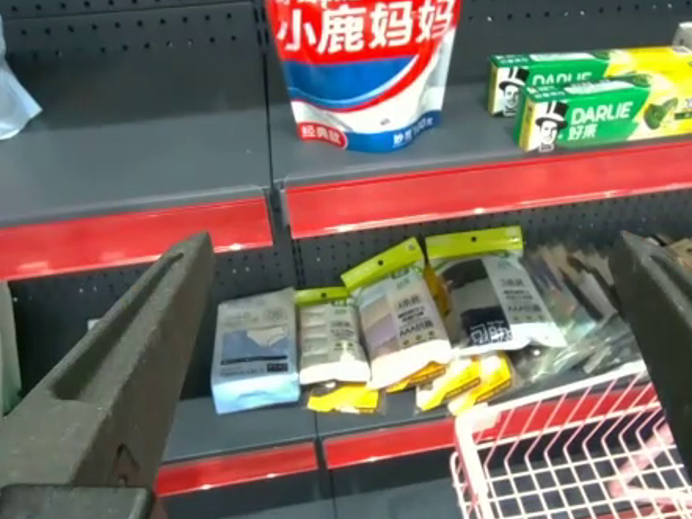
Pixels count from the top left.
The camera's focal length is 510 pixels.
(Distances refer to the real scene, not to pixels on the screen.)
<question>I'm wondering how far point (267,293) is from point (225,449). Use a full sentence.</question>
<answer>From point (225,449) to point (267,293) it is 9.7 inches.</answer>
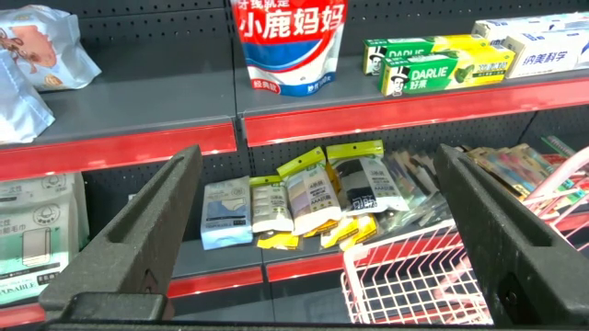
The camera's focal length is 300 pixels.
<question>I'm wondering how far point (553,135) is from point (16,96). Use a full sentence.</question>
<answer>From point (16,96) to point (553,135) it is 54.0 inches.</answer>
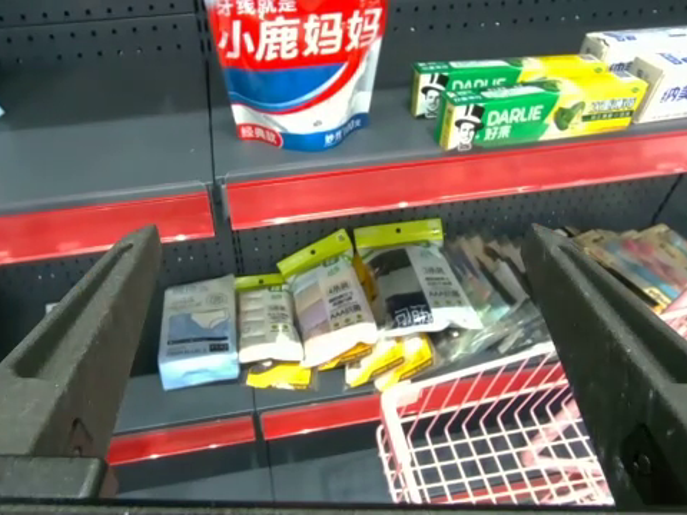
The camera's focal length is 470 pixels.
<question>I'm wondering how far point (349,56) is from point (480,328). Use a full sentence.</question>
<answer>From point (480,328) to point (349,56) it is 19.5 inches.</answer>
